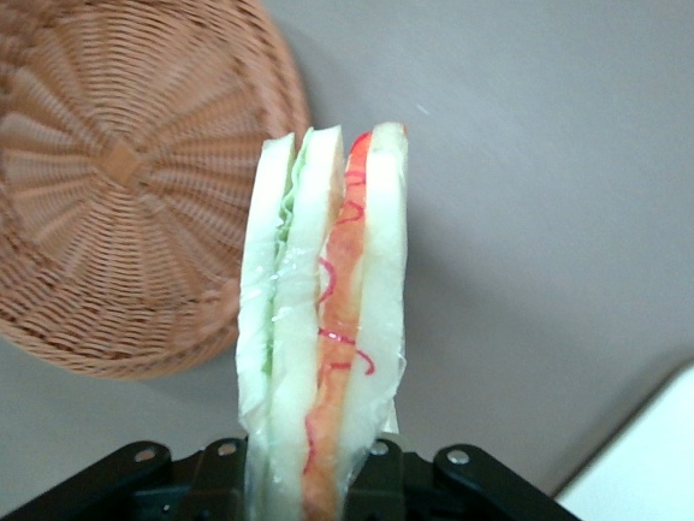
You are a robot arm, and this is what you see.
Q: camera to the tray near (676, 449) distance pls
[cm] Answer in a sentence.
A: The estimated depth of the tray near (676, 449) from the camera is 31 cm.
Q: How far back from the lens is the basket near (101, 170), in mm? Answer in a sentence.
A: Relative to the camera, the basket near (101, 170) sits at a depth of 342 mm.
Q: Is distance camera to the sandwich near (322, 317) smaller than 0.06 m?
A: Nope.
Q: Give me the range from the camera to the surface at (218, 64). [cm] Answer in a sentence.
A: The surface at (218, 64) appears at a camera distance of 31 cm.
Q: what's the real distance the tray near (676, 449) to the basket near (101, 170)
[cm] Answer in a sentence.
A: The distance separating the tray near (676, 449) and the basket near (101, 170) is roughly 45 cm.
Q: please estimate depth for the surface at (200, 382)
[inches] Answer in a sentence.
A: The surface at (200, 382) sits 15 in from the camera.
